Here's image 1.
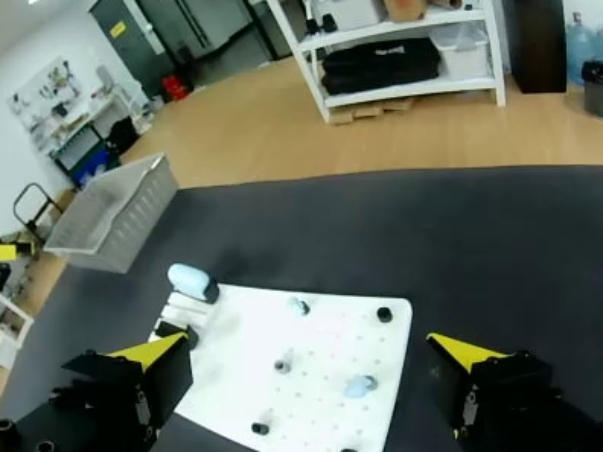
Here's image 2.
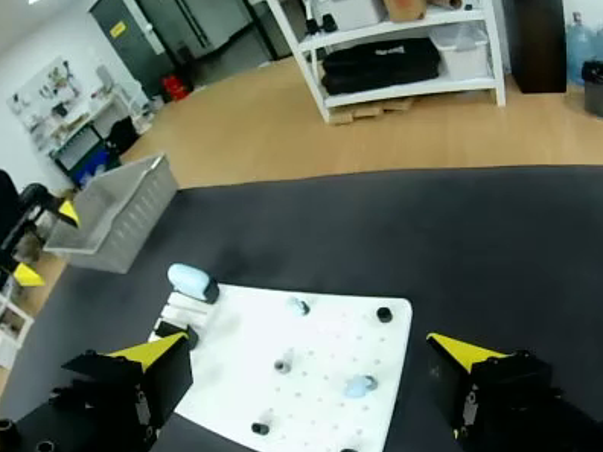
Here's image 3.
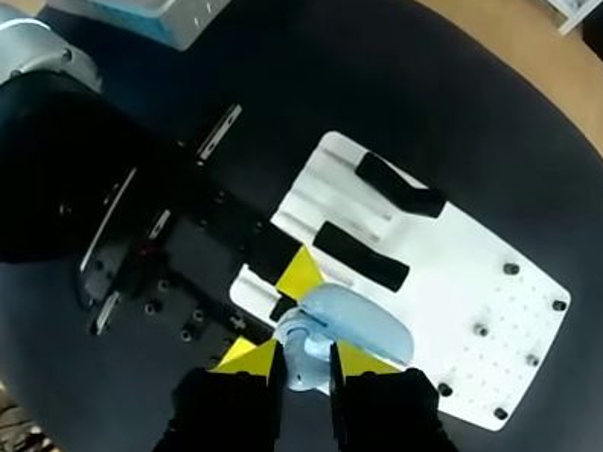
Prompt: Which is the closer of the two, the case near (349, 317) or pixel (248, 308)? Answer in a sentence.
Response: Pretty sure it's the case near (349, 317).

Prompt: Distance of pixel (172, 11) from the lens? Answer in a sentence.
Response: The camera is 0.7 feet from pixel (172, 11).

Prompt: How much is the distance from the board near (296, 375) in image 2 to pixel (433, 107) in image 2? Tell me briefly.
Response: Estimated: 6.2 feet.

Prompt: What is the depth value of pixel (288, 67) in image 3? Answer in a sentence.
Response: It's 0.9 feet away.

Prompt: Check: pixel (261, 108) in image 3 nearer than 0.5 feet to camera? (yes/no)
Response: no

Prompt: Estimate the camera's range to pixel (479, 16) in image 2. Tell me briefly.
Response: Depth: 4.1 feet.

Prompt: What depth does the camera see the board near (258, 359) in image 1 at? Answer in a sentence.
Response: The camera is 0.9 feet from the board near (258, 359) in image 1.

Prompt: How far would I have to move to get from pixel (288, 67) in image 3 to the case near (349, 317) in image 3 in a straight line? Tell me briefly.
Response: ~0.8 feet

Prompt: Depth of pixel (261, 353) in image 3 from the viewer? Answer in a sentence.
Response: It's 0.3 feet away.

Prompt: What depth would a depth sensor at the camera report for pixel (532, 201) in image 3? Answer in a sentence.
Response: The camera is 0.8 feet from pixel (532, 201) in image 3.

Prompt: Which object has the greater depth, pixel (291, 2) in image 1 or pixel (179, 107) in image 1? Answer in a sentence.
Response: It would be pixel (179, 107) in image 1.

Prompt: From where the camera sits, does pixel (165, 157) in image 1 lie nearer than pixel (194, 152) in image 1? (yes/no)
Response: yes

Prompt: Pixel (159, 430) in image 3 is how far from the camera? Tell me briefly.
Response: About 0.8 feet from the camera.

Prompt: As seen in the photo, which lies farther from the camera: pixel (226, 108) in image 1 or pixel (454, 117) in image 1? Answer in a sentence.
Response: Pixel (226, 108) in image 1, it's more distant.

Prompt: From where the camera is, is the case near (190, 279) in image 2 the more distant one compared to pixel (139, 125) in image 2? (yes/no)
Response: no

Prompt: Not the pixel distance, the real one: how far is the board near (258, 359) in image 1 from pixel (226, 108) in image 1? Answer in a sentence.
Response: That's roughly 10.6 feet.

